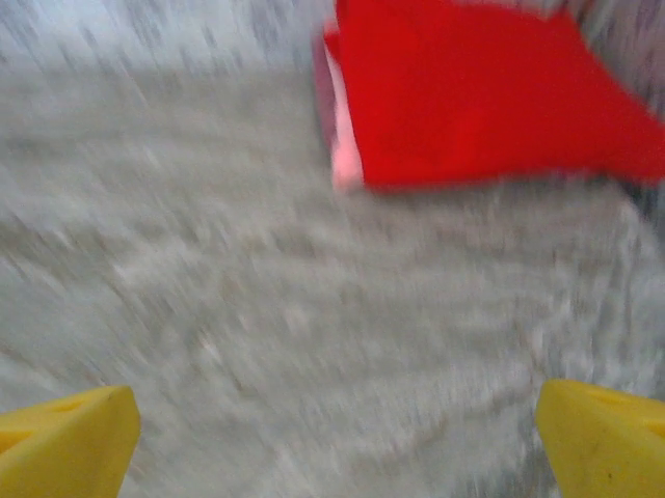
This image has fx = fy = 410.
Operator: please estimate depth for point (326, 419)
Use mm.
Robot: 197 millimeters.
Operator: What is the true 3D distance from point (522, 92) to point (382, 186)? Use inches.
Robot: 5.5 inches.
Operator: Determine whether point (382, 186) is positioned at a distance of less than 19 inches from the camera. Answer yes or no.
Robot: Yes.
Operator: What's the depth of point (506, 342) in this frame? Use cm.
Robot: 23.1 centimeters.
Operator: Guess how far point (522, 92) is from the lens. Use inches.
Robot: 12.2 inches.
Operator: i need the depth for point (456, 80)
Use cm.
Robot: 30.6 centimeters.
